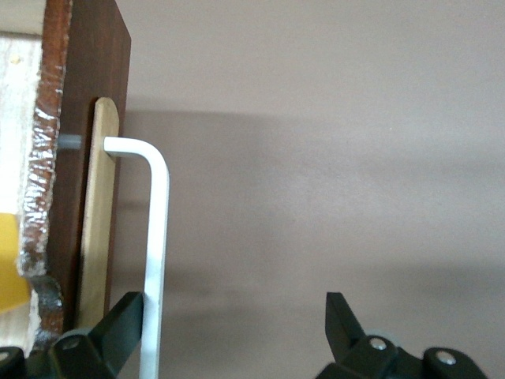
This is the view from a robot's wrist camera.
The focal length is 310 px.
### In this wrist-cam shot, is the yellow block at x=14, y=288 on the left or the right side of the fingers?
Left

